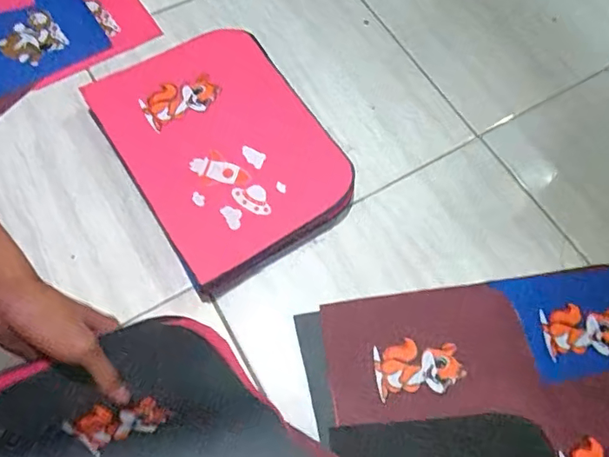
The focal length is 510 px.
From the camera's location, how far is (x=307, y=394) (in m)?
0.535

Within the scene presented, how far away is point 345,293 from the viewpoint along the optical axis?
57.9 centimetres

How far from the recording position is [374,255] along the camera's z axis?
595mm

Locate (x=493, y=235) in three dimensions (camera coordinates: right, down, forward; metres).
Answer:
(0.231, 0.008, 0.623)

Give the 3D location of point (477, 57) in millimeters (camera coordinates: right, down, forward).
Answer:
(317, -313, 933)

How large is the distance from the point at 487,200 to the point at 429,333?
0.196 m

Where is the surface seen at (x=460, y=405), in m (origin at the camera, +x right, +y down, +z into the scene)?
(0.163, 0.185, 0.531)

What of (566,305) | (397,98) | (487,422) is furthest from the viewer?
(397,98)

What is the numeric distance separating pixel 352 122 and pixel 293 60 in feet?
0.489

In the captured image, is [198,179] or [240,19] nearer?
[198,179]

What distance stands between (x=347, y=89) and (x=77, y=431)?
538 millimetres

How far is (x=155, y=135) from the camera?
24.37 inches

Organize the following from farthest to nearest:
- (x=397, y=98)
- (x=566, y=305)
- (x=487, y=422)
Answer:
(x=397, y=98)
(x=566, y=305)
(x=487, y=422)

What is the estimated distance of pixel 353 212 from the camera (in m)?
0.618

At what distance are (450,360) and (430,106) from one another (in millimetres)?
347

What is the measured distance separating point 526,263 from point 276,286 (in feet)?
0.976

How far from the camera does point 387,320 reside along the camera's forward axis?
1.851 ft

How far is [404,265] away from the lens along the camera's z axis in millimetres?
591

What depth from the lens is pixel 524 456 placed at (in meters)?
0.509

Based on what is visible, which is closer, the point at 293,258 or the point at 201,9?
the point at 293,258

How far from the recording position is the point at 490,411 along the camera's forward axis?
20.77 inches

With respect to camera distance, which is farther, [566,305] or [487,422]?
[566,305]

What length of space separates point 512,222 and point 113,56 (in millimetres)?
592
